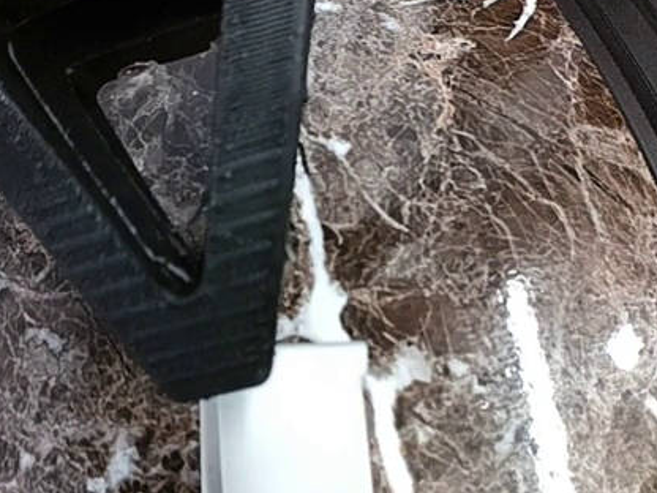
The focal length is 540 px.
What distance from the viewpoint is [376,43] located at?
0.20 meters

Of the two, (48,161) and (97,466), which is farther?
(97,466)

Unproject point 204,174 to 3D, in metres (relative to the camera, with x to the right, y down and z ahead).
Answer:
(-0.040, -0.023, 0.171)

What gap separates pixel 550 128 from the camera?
168 millimetres

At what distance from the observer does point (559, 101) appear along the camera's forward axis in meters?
0.17

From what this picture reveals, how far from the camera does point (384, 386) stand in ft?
0.43

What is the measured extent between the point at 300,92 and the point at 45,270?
0.431 ft

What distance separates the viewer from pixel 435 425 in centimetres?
12.6

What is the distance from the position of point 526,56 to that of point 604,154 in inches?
1.96

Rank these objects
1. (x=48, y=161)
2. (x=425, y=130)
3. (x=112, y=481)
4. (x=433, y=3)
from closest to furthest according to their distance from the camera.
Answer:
(x=48, y=161) → (x=112, y=481) → (x=425, y=130) → (x=433, y=3)

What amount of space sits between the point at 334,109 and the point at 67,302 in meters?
0.11

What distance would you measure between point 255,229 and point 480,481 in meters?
0.09

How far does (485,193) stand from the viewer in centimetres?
15.8

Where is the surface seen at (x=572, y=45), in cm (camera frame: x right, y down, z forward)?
(9.6, -7.8, 18.8)

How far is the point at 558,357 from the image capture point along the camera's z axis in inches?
5.17

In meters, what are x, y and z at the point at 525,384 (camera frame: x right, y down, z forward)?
(0.050, 0.034, 0.129)

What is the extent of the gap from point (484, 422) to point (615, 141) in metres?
0.10

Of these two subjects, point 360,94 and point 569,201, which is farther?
point 360,94

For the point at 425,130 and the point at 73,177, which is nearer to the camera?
the point at 73,177

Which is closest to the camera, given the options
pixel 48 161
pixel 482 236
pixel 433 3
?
pixel 48 161

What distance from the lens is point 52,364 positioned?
0.14m

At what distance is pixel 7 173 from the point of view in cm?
6.1

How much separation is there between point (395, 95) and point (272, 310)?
0.13 meters
